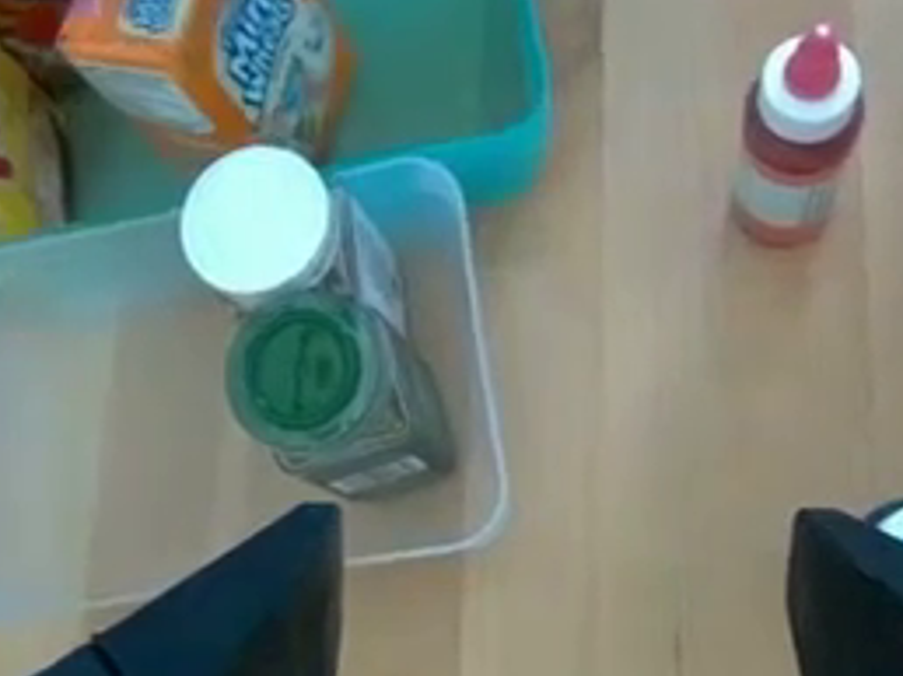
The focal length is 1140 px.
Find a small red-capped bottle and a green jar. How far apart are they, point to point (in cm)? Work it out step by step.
Small red-capped bottle: at (803, 106), depth ≈ 31.6 cm
Green jar: at (334, 397), depth ≈ 30.6 cm
Offset in the image plane ≈ 15.3 cm
Depth offset = 31.6 − 30.6 = 1.0 cm
Distance = √(offset in the image plane² + depth offset²) = √(15.3² + 1.0²) = 15.3 cm
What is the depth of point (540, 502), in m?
0.400
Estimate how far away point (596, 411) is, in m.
0.403
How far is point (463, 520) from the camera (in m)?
0.403
